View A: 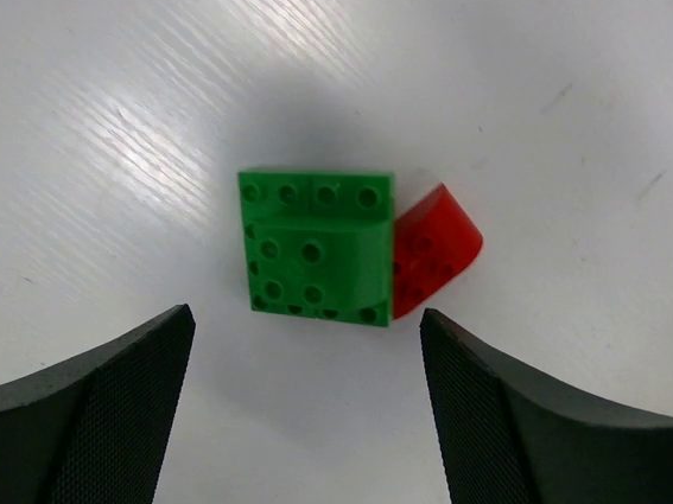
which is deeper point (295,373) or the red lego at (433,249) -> Point (295,373).
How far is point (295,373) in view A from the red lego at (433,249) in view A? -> 9.6 centimeters.
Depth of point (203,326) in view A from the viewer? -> 21.9 centimeters.
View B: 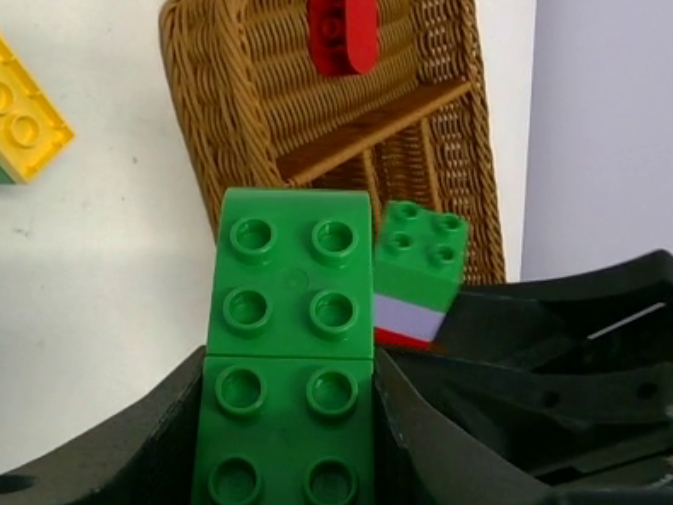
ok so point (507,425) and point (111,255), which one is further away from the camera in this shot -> Point (111,255).
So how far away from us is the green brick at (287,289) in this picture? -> 13.1 centimeters.
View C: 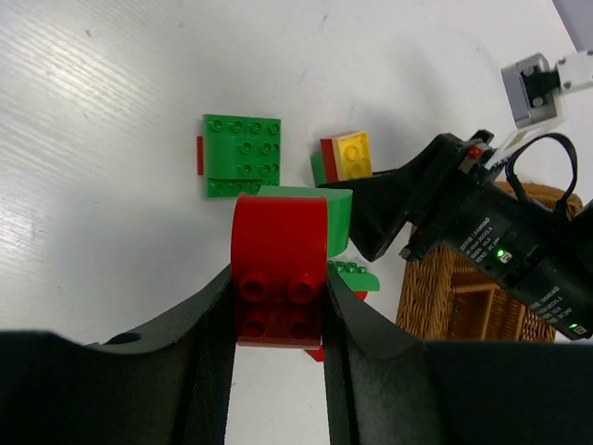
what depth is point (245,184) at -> 29.2 centimeters.
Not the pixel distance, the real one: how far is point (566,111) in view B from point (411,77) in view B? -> 35.3 centimeters.
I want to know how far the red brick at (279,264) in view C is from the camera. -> 11.9 centimeters.
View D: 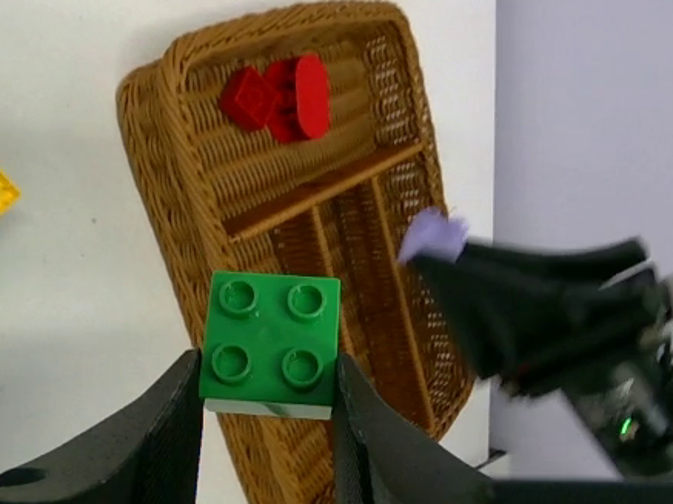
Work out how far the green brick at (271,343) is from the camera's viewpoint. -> 14.3 centimeters.
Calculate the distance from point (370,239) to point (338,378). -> 40.4 centimeters.
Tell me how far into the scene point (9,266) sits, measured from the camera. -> 32.0 centimeters.
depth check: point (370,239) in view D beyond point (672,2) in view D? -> No.
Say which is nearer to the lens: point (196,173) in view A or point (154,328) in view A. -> Point (154,328) in view A.
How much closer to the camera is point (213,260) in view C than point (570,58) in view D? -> 49.9 centimeters.
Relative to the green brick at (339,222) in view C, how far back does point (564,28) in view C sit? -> 34.2 centimeters.
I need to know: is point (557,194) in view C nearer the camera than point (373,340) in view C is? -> No.
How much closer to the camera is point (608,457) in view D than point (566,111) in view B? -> 52.1 centimeters.
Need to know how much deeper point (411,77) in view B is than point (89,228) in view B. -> 23.8 centimeters.
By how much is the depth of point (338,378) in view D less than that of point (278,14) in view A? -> 5.0 centimeters.
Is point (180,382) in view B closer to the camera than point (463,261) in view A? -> Yes.
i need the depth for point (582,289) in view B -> 27.5 centimeters.
